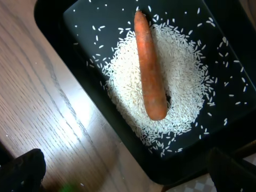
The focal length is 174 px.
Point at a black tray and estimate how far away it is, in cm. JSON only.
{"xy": [243, 48], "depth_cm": 20.3}
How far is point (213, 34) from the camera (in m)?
0.21
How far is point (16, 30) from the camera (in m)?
0.24
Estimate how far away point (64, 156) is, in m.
0.27
